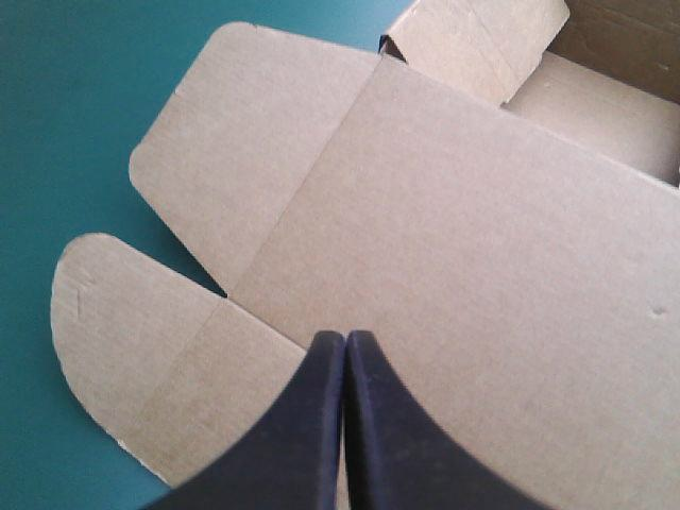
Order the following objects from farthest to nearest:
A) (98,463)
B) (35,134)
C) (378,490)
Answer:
(35,134) > (98,463) > (378,490)

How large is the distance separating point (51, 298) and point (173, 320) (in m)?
0.09

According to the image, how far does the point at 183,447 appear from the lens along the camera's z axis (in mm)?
297

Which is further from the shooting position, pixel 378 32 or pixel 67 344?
pixel 378 32

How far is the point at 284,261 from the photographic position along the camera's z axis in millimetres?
315

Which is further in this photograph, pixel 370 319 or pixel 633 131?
pixel 633 131

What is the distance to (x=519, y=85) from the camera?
0.43 m

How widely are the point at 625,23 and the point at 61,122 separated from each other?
0.46 m

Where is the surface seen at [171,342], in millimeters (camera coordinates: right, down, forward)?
(-100, 67, 314)

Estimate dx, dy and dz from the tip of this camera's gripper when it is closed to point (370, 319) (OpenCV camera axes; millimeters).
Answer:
(17, 19, 179)

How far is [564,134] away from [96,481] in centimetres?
40.6

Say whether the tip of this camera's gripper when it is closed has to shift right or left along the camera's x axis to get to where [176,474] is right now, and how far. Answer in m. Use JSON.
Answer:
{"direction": "left", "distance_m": 0.090}

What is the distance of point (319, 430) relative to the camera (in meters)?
0.08

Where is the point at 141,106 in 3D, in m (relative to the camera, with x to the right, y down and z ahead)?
(-0.156, -0.098, 0.419)

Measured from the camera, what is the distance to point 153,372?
0.31 metres

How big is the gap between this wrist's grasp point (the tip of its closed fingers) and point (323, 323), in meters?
0.19

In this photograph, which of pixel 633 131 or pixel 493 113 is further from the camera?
pixel 633 131

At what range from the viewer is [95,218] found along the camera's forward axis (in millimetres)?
368

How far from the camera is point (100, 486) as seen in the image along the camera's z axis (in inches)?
11.29

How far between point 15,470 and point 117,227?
155mm

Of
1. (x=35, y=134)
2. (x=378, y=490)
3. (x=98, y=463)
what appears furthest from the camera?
(x=35, y=134)

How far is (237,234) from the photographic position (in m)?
0.32

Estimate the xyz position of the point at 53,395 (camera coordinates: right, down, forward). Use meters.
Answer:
(-0.166, 0.096, 0.309)

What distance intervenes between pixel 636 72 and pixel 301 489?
0.50m

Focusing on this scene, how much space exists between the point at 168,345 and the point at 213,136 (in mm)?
131

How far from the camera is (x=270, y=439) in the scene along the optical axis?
0.08 m

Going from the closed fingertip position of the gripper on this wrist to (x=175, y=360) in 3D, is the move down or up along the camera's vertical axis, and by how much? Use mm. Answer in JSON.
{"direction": "down", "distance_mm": 46}
